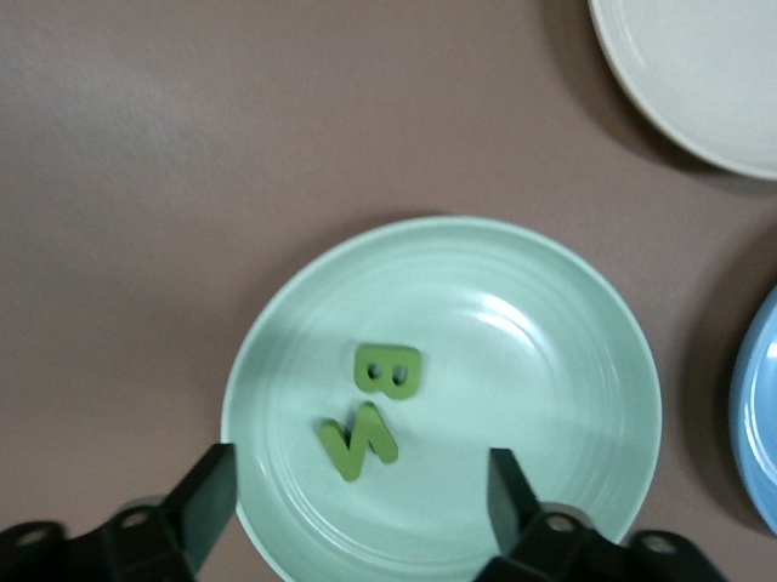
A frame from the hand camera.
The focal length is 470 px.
Prompt: Where do I need to move, side to side and up and down, to be pointing at the green plate located at x=538, y=364? (Unit: millimeters)
Response: 80 millimetres right, 24 millimetres up.

Prompt: Where do I need to move, side to side and up and down, to be pointing at the small green letter located at x=384, y=369? (Unit: millimeters)
Response: 7 millimetres right, 24 millimetres up.

Prompt: Along the approach vector, what's the offset from the TCP to the green plate located at x=538, y=364? (Unit: millimeters)
Response: 64 millimetres.

Prompt: What's the z-distance of the small green letter located at x=384, y=369 from the camera? (Unit: millimeters)
Response: 215 millimetres.

